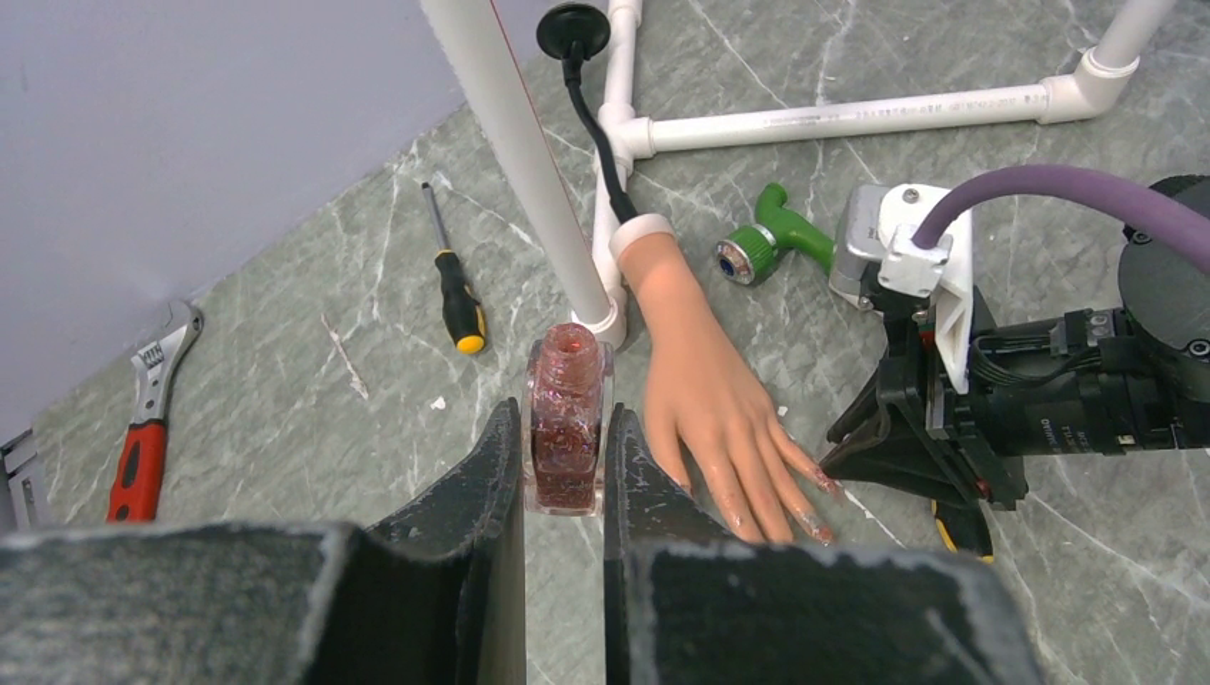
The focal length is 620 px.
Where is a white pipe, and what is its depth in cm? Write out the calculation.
Location: (998, 106)
Edge pixels: (649, 136), (1046, 101)
Size in the image = sqrt((1046 - 649)^2 + (136 - 101)^2) = 399 px
Actual size: about 30.0 cm
Distance from the camera = focal length * actual size / size in the image = 620 * 30.0 / 399 = 46.6 cm
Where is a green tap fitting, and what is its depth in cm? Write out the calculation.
Location: (749, 250)
Edge pixels: (740, 281), (807, 219)
Size in the image = sqrt((807 - 740)^2 + (281 - 219)^2) = 91 px
Actual size: about 7.1 cm
Distance from the camera = focal length * actual size / size in the image = 620 * 7.1 / 91 = 48.4 cm
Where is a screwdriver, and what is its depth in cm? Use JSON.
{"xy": [460, 303], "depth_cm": 49.1}
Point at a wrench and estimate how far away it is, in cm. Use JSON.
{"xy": [157, 357], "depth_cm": 55.6}
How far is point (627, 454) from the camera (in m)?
0.109
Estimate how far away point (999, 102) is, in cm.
46.4
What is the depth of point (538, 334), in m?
0.492
